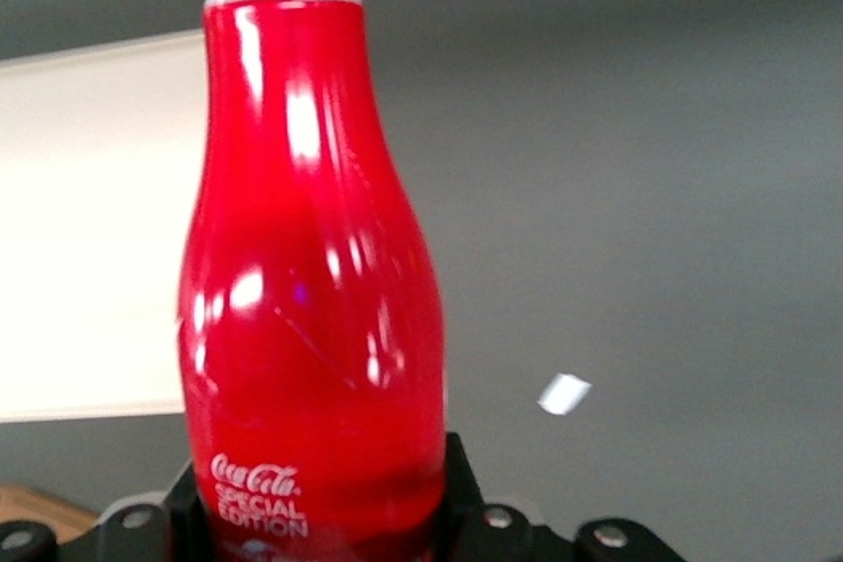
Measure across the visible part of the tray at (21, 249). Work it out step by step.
True size ≈ 27.4 cm
Edge pixels: (22, 58), (43, 419)
Apparent size = sqrt((43 - 22)^2 + (419 - 58)^2) = 362 px
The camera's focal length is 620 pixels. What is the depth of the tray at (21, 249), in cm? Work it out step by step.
Distance = focal length * true size / apparent size = 620 * 27.4 / 362 = 46.9 cm
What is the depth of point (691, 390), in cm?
41.2
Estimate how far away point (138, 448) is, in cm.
47.8
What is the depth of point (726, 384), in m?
0.409
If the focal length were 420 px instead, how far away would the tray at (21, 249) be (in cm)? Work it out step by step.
Distance = focal length * true size / apparent size = 420 * 27.4 / 362 = 31.8 cm
